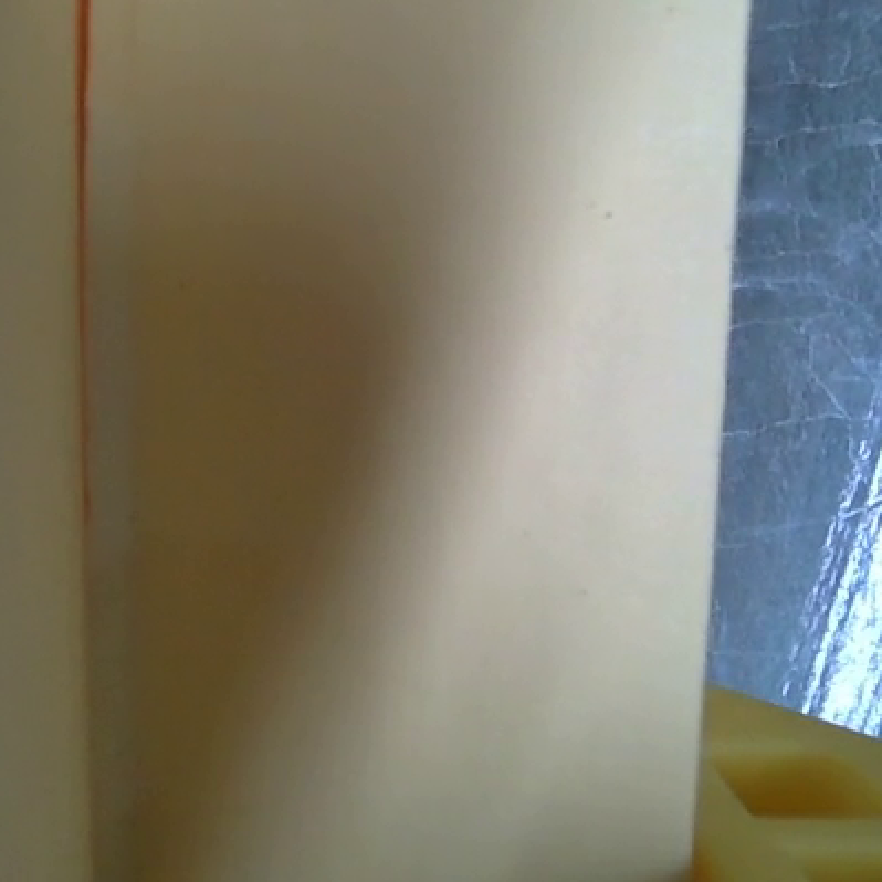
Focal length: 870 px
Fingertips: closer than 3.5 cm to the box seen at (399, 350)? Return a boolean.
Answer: false
